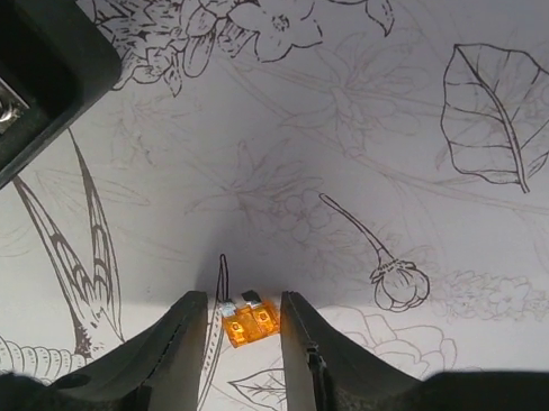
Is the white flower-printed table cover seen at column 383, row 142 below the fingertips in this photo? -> no
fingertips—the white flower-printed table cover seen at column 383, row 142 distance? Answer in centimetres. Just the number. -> 6.9
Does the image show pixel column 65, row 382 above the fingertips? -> no
